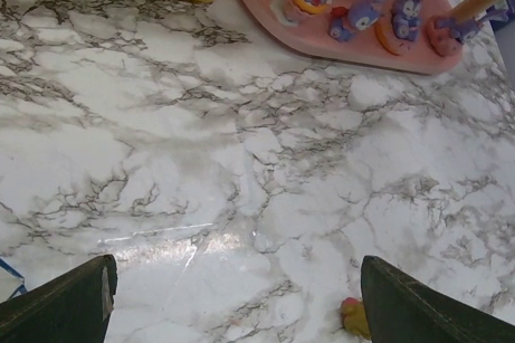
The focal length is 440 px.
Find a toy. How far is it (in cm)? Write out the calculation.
Location: (355, 323)
Edge pixels: (349, 297), (358, 334)
Size in the image = sqrt((358 - 349)^2 + (334 - 297)^2) = 38 px
Real size: about 3.7 cm
Depth = focal length * real size / size in the image = 440 * 3.7 / 38 = 42.8 cm
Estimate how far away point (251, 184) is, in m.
0.424
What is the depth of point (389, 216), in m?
0.512
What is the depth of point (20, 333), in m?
0.091
